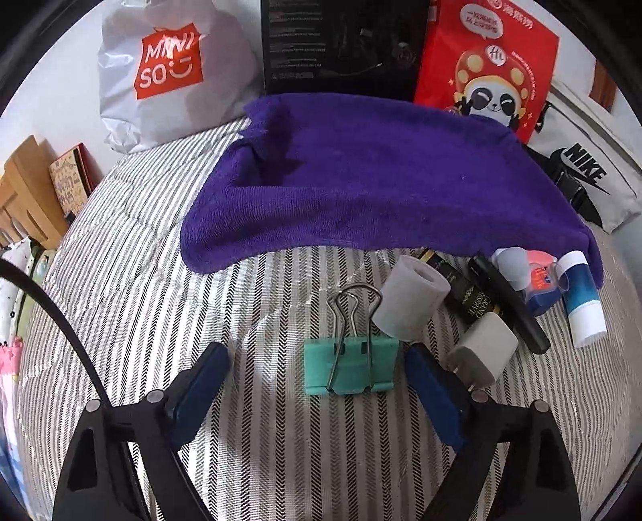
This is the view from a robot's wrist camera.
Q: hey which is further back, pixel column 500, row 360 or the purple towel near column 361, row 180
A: Probably the purple towel near column 361, row 180.
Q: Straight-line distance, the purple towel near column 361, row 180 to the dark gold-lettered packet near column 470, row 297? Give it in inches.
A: Somewhere around 4.7 in.
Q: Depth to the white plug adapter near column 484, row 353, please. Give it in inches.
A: Depth: 3.5 in.
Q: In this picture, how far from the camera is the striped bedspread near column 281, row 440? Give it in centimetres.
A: The depth is 9.3 cm.
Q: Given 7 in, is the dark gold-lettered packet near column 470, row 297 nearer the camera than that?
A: Yes.
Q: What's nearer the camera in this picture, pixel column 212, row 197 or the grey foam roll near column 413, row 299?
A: It looks like the grey foam roll near column 413, row 299 is nearer.
